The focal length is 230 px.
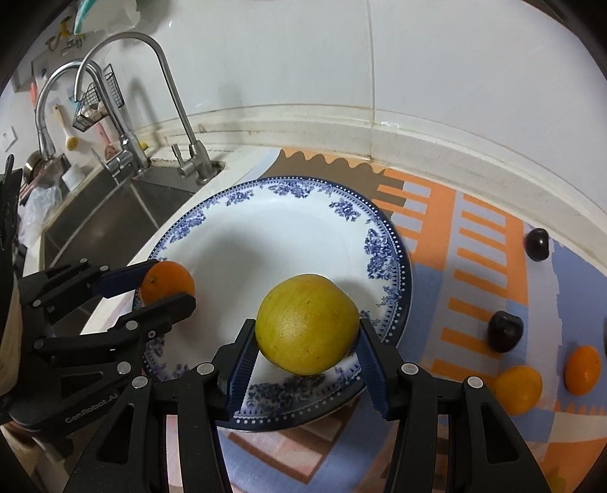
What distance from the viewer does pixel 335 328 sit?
9.2cm

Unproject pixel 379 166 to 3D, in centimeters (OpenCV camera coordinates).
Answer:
(7.8, -10.1, 22.6)

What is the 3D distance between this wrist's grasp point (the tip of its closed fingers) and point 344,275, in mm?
46

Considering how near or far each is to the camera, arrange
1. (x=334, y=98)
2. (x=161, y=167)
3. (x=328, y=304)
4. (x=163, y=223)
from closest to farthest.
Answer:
(x=328, y=304) < (x=334, y=98) < (x=163, y=223) < (x=161, y=167)

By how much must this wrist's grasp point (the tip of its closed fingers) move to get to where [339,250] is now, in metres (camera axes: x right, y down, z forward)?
(0.023, -0.045, 0.042)

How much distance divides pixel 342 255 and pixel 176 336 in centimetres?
13.3

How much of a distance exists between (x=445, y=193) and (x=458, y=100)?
0.102 metres

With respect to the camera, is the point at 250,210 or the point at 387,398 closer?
the point at 387,398

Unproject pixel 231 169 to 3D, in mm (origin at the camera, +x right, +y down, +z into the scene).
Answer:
(-101, -123, 285)

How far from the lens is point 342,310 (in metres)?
0.096

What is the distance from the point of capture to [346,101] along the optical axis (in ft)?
0.725

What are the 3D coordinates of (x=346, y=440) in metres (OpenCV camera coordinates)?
(0.021, 0.097, 0.098)

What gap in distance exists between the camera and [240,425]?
0.097 meters

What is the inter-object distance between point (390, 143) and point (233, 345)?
24.7 cm

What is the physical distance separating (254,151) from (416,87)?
0.760ft

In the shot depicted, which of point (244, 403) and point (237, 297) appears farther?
point (237, 297)

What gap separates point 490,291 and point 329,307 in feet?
0.447

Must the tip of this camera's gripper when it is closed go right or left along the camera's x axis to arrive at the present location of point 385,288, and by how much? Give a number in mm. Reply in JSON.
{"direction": "right", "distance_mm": 48}

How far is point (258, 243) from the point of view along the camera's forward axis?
18.8cm

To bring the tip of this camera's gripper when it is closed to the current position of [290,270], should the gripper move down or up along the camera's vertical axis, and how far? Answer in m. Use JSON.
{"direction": "up", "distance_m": 0.030}

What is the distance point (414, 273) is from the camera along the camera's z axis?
0.156 m

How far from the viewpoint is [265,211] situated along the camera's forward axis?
8.17 inches

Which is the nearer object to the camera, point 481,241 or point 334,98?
point 481,241

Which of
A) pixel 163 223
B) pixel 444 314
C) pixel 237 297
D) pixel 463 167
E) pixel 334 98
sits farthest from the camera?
pixel 163 223

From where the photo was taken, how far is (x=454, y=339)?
0.122 meters

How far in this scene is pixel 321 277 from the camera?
10.7cm

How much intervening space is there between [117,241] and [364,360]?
353mm
